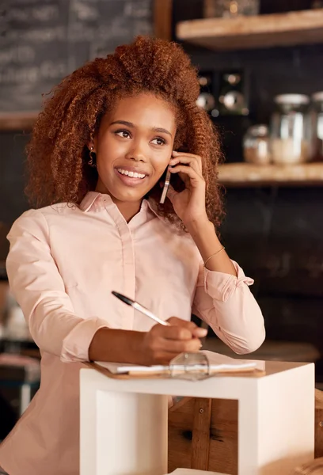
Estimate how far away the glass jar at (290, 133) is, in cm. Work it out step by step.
Edge pixels: (292, 93), (290, 164)
Physical size ≈ 25.2 cm
Apparent size = √((292 - 290)² + (164 - 93)²) = 71 px
Focal length ≈ 760 px
Depth = focal length · physical size / apparent size = 760 · 25.2 / 71 = 269.7 cm
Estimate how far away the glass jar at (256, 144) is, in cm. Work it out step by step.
Edge pixels: (254, 125), (257, 164)
Physical size ≈ 14.2 cm
Apparent size = √((257 - 254)² + (164 - 125)²) = 39 px
Depth = focal length · physical size / apparent size = 760 · 14.2 / 39 = 276.7 cm
